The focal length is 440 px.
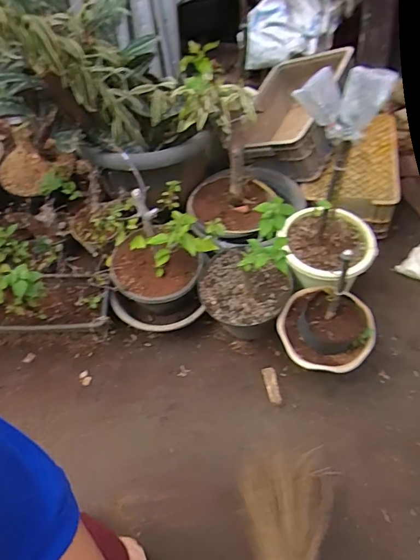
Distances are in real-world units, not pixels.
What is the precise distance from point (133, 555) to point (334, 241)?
0.995 metres

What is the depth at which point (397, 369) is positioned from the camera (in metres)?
1.316

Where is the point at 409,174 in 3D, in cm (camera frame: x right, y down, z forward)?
(77.2, -41.0, 169.0)

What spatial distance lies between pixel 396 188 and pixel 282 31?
88.5 cm

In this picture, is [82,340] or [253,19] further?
[253,19]

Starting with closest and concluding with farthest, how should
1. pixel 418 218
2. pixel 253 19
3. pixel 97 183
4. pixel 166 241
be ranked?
pixel 166 241, pixel 97 183, pixel 418 218, pixel 253 19

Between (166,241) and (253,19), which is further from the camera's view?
(253,19)

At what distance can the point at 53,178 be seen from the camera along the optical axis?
153.9 centimetres

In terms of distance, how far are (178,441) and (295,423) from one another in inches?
13.39

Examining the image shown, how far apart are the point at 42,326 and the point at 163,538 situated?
0.693 metres

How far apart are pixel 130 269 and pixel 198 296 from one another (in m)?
0.227

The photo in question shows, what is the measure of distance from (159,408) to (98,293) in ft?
1.321

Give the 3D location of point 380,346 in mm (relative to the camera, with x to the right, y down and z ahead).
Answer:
(532, 207, 1357)

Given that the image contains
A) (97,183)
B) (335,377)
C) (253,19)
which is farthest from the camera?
(253,19)

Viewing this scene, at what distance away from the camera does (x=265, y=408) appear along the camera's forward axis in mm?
1287

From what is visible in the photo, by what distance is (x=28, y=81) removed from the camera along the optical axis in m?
1.255

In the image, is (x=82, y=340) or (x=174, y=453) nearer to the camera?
(x=174, y=453)

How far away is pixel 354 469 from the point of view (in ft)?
3.873

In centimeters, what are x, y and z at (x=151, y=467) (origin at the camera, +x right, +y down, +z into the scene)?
(-16.4, 52.9, 122.9)

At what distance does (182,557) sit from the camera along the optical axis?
1.093m

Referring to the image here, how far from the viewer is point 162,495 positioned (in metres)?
1.185

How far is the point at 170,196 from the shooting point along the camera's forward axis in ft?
3.770

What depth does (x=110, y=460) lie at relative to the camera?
4.098 feet
